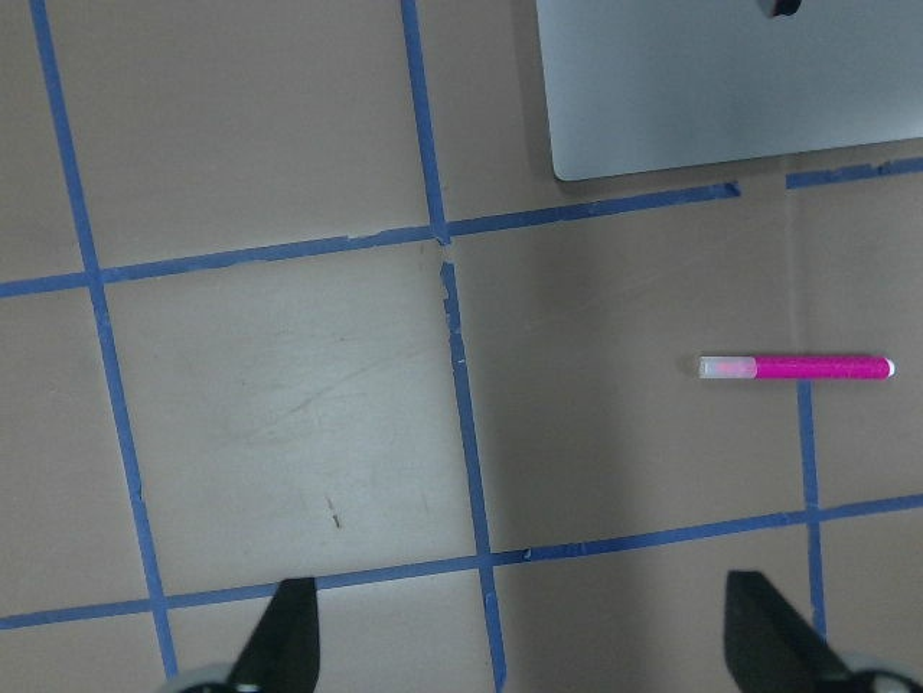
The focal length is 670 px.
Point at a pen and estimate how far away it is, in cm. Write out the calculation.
Pixel: (796, 368)
Edges: (698, 368), (894, 368)
Span in the image = 894 - 698 = 196 px
Physical span ≈ 13.5 cm
Distance from the camera = focal length * physical span / span in the image = 670 * 13.5 / 196 = 46.1 cm
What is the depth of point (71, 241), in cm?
45.5
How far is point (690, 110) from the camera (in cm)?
44.2
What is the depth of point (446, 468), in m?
0.481
